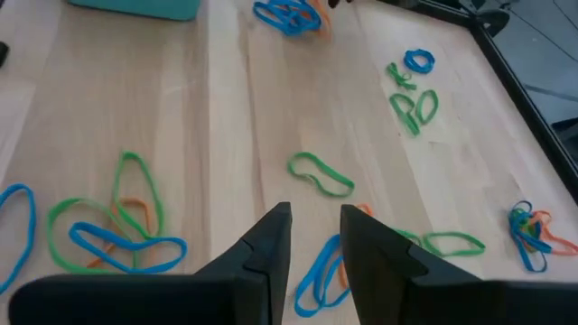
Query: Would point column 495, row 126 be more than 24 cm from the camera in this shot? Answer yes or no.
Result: yes
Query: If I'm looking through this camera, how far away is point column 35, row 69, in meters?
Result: 0.247 m
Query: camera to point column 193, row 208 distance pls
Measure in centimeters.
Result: 23.7 cm
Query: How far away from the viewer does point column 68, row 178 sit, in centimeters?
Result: 21.5 cm
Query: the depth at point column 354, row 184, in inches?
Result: 12.0 in
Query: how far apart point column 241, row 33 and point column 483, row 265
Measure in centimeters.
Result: 38.6 cm
